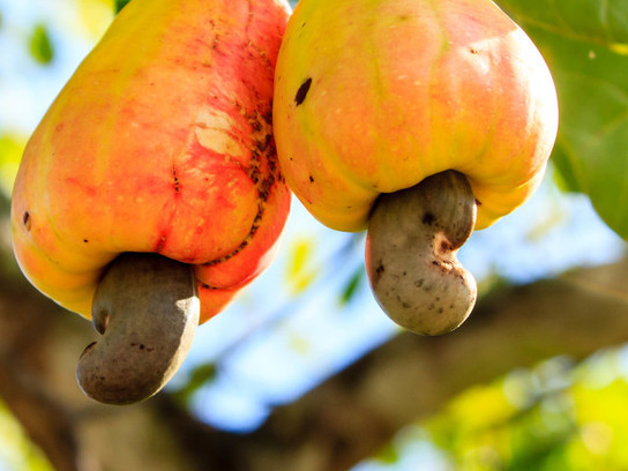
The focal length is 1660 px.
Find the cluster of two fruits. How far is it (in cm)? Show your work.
Position in the image: (275, 127)
Edges: (17, 243), (540, 60)
Apparent span = √((540 − 17)² + (243 − 60)²) = 554 px
True span ≈ 10.7 cm
Depth = focal length × true span / apparent span = 1660 × 10.7 / 554 = 32.1 cm
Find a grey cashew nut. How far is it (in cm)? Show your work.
Position in the image: (423, 253)
Edges: (419, 333), (427, 178)
Apparent span = √((427 − 419)² + (333 − 178)²) = 155 px
True span ≈ 2.9 cm
Depth = focal length × true span / apparent span = 1660 × 2.9 / 155 = 31.1 cm
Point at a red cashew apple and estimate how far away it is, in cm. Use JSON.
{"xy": [157, 176], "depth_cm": 31.9}
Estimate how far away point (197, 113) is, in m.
0.33
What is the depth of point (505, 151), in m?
0.32
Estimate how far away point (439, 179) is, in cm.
31.8
